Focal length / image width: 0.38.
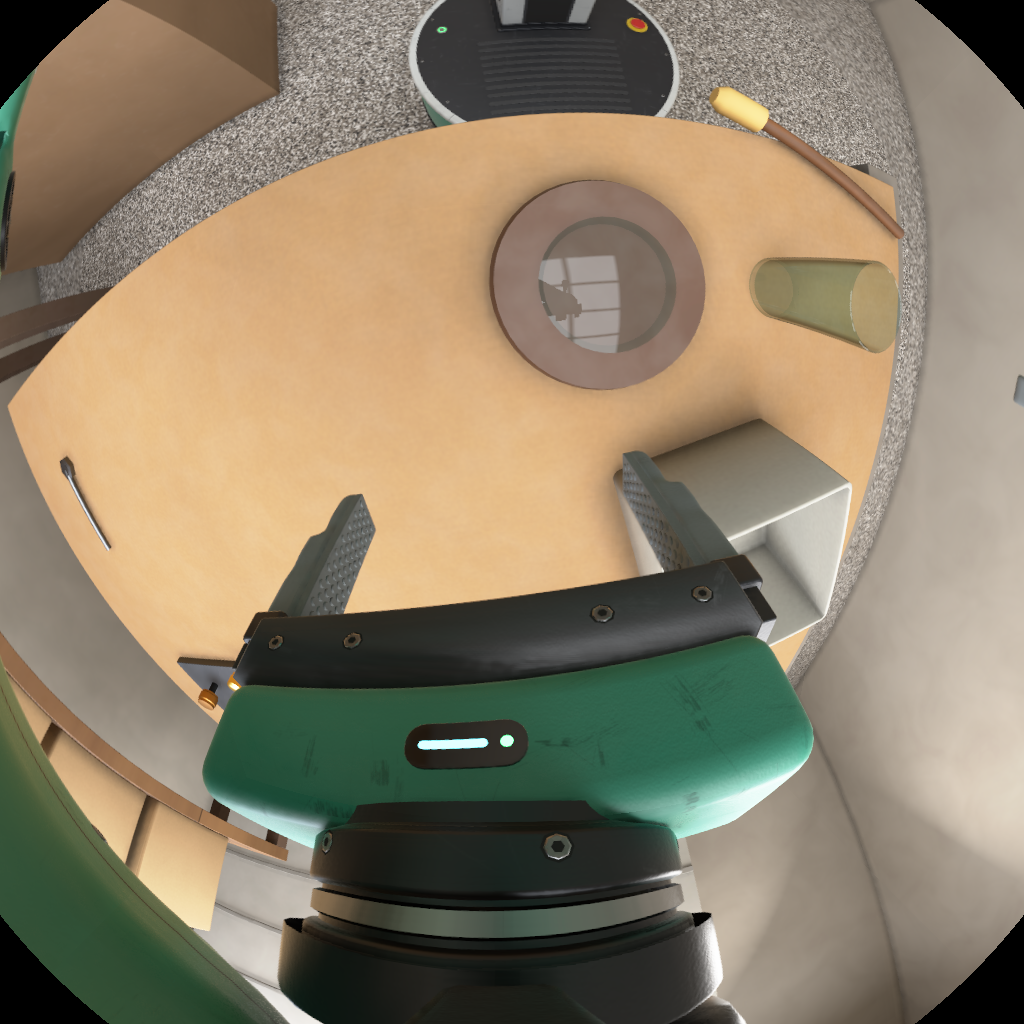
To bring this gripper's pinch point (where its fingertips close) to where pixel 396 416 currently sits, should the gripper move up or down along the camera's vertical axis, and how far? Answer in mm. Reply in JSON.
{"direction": "up", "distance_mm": 88}

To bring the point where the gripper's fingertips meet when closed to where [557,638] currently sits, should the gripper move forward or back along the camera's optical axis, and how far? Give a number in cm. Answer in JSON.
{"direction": "back", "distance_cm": 9.6}

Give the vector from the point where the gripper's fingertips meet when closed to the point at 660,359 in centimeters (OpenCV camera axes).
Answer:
(14.5, -13.2, 16.1)

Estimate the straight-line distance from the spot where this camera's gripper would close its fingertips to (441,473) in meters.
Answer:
0.260

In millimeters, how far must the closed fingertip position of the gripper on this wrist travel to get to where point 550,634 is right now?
101

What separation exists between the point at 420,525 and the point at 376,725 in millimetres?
402

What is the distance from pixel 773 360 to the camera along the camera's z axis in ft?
1.148

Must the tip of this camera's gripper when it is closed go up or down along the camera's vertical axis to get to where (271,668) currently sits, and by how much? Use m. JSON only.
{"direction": "down", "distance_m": 0.041}

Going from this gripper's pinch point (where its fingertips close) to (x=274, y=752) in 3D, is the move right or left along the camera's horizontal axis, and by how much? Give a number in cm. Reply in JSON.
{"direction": "left", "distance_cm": 3.3}

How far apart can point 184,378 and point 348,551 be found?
0.407 metres

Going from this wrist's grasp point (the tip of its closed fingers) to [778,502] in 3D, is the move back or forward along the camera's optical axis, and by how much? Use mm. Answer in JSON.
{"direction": "forward", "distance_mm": 112}

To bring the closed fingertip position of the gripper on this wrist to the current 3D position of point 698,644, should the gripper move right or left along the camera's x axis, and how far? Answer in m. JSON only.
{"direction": "right", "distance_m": 0.042}

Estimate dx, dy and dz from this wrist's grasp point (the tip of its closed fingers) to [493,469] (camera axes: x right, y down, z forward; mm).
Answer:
(-11, -37, 249)

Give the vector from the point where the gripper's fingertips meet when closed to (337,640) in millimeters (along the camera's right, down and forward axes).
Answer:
(-28, 35, -91)

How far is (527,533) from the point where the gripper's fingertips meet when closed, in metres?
0.299

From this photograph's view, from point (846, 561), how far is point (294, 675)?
7.741 feet

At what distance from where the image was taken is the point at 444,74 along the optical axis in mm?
419

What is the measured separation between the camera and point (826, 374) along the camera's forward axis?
35.4cm

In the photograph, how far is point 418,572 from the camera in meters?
0.486

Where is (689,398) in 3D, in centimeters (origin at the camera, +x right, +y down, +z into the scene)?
(18.8, -12.0, 37.6)
